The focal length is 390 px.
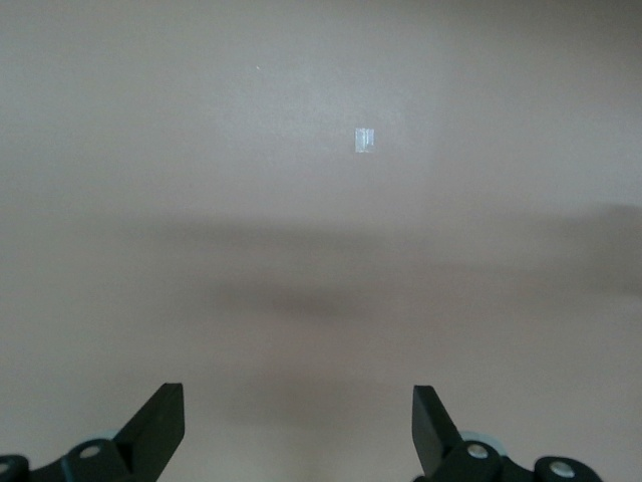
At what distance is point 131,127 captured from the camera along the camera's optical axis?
19.47 inches

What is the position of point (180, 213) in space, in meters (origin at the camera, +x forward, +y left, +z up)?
(0.522, 0.194, 0.043)

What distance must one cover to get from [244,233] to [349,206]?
14.9cm

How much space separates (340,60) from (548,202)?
0.35 metres

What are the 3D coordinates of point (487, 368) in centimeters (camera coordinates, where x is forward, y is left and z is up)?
(59.8, -25.2, -18.9)

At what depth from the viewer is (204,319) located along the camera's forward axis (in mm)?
558

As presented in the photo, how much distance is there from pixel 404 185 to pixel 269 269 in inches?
8.66

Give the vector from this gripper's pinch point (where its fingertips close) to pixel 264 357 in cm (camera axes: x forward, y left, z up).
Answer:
(41.2, 7.8, -10.5)

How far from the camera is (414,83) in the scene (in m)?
0.50

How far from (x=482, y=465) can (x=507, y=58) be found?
53.4cm

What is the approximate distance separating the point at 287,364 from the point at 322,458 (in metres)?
0.18

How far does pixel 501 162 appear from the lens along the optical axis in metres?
0.53

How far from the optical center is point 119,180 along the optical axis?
1.669 feet

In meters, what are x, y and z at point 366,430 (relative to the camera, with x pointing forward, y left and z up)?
(0.612, -0.067, -0.292)

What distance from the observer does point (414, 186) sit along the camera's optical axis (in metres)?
0.53

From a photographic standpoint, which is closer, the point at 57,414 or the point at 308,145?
the point at 308,145

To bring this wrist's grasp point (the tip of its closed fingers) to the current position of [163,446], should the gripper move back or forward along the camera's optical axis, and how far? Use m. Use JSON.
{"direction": "back", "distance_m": 0.031}

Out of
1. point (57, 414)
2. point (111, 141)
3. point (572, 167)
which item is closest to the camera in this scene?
point (111, 141)

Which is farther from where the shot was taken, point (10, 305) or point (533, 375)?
point (533, 375)

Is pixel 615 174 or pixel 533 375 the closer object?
pixel 615 174

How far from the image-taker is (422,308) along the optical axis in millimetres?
572

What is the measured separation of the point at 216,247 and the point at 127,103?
8.37 inches

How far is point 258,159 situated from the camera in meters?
0.51

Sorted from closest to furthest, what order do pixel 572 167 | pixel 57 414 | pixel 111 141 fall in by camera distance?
pixel 111 141, pixel 572 167, pixel 57 414

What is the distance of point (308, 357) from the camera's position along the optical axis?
580mm

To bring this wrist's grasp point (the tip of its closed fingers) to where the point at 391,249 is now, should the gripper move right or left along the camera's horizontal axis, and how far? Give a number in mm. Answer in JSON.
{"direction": "right", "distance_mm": 105}

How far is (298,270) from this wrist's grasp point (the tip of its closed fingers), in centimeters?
38.6
